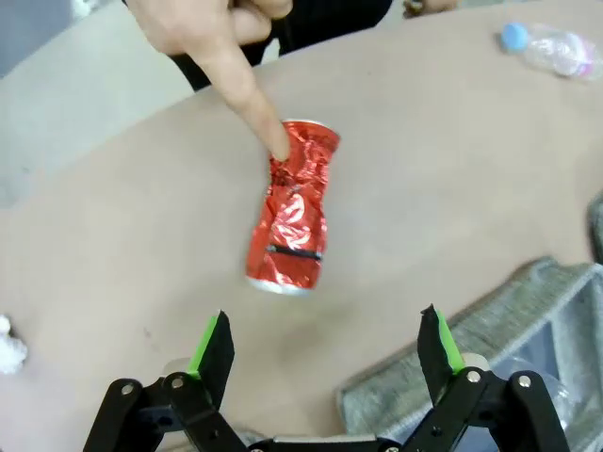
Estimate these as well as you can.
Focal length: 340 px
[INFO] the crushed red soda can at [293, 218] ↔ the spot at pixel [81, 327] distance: 221 mm
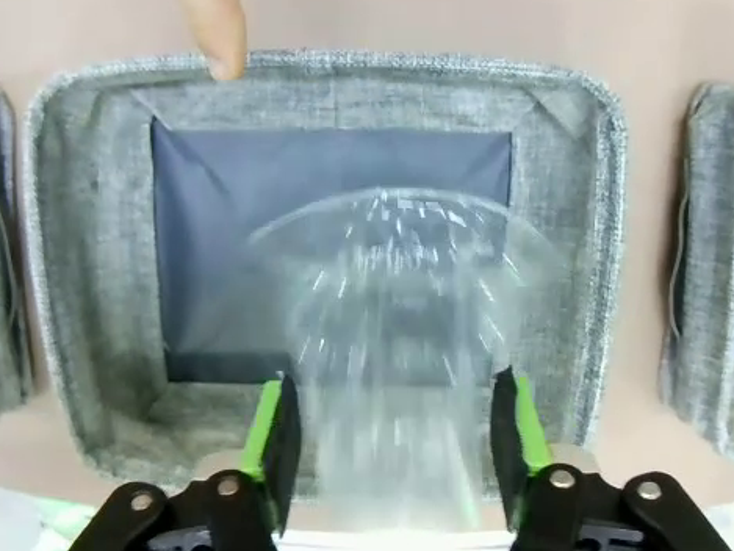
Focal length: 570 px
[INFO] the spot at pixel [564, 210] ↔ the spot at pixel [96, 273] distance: 270 mm
